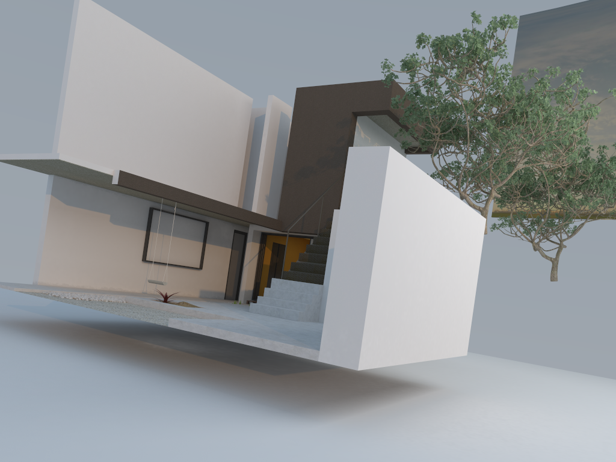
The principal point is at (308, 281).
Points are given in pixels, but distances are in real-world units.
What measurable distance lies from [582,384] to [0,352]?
12293mm

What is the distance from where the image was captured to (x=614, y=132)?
20137 mm

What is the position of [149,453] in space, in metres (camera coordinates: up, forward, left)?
(-1.32, 4.06, 1.21)

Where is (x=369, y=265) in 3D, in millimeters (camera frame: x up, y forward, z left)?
(163, 5543, -637)

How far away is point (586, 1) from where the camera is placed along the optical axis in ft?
70.2

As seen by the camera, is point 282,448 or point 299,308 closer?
point 282,448

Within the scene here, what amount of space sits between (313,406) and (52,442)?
3.17 metres

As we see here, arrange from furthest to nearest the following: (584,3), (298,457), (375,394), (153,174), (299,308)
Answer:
(584,3) → (153,174) → (299,308) → (375,394) → (298,457)

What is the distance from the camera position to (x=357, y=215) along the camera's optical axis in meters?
5.66

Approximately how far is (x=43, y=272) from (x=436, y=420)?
809 cm

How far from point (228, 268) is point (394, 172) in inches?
396

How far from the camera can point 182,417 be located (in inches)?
203

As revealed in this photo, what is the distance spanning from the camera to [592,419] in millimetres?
8278

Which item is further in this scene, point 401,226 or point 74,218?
point 74,218

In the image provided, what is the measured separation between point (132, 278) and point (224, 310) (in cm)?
348

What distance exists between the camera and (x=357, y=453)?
15.7 feet

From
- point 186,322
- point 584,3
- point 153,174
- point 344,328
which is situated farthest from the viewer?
point 584,3

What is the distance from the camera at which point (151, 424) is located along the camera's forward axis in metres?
4.79

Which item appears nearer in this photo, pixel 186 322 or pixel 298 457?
pixel 298 457

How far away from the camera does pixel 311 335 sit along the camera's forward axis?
7.44 m

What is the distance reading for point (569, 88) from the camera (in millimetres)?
9721

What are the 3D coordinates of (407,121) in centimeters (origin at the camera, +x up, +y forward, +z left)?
(361, 1202, -225)

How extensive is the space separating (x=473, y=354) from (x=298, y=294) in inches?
354
